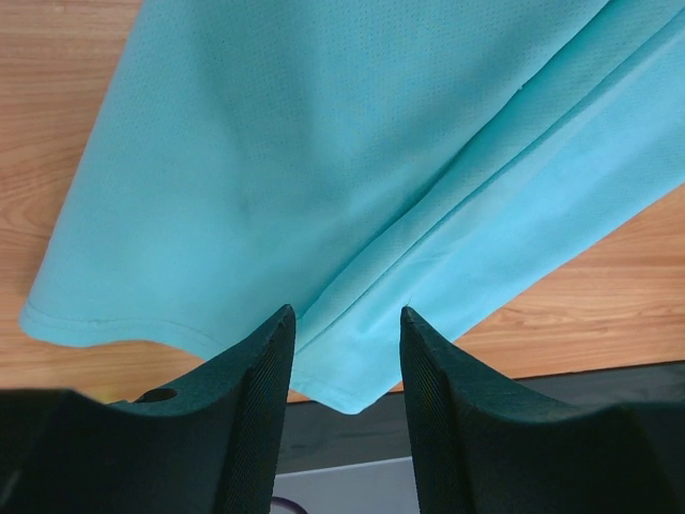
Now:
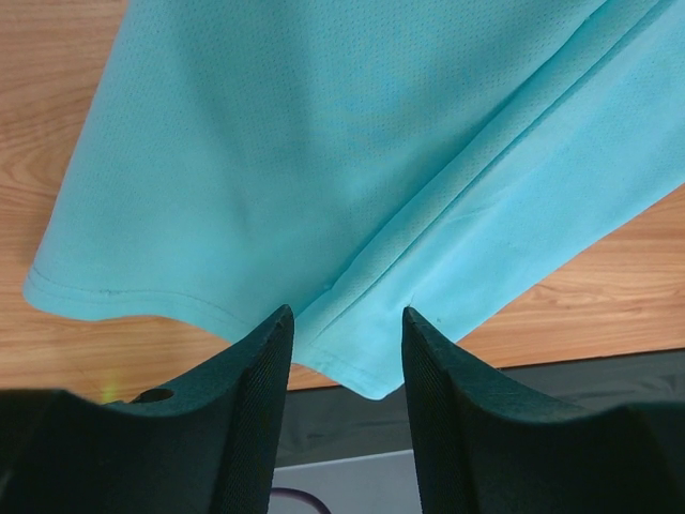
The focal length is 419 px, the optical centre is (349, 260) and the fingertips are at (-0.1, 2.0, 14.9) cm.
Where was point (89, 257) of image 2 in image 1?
[79, 291]
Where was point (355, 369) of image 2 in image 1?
[332, 388]
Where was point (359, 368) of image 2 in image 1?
[335, 387]
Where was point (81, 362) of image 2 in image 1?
[74, 380]
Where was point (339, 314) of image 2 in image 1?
[312, 338]
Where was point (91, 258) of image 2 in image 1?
[81, 292]
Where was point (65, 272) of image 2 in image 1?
[57, 305]
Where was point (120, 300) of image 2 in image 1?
[108, 328]
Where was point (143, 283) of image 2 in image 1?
[130, 311]
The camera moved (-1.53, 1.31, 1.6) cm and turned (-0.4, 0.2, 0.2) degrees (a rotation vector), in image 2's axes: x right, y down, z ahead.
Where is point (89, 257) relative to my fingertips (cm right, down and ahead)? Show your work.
Same point in image 1: (79, 291)
Lens distortion: small
Corrected for the turn = (79, 291) rotated by (0.4, -0.2, -0.2) degrees = (77, 289)
Shift in y = 289 − 257 = 32 px
Pixels from centre = 289 − 260 = 29 px
Depth = (focal length × move down − pixels from centre × move ahead) / shift = (419 × 1.31 − 29 × 1.6) / 32 = (548.89 − 46.4) / 32 = 502.49 / 32 = 15.7 cm
Right of the camera ≈ -9.9 cm
Down from the camera ≈ -0.1 cm
From the fingertips = (right, down, depth) − fingertips = (-9.9, -0.1, 15.7) − (-0.1, 2.0, 14.9) = (-9.8, -2.1, 0.8) cm
Between the fingers? no
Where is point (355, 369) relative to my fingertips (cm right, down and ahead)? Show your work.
Same point in image 1: (332, 388)
Lens distortion: small
Corrected for the turn = (332, 388) rotated by (0.4, -0.2, -0.2) degrees = (331, 385)
Shift in x = 331 − 355 = -24 px
Pixels from centre = 331 − 349 = -18 px
Depth = (focal length × move right − pixels from centre × move ahead) / shift = (419 × (-1.53) − (-18) × 1.6) / (-24) = (-641.07 − (-28.8)) / (-24) = -612.27 / (-24) = 25.5 cm
Right of the camera = (x − centre x) × depth / focal length = (355 − 349) × 25.5 / 419 = 0.4 cm
Down from the camera = (y − centre y) × depth / focal length = (369 − 260) × 25.5 / 419 = 6.6 cm
From the fingertips = (right, down, depth) − fingertips = (0.4, 6.6, 25.5) − (-0.1, 2.0, 14.9) = (0.5, 4.6, 10.6) cm
Between the fingers? no
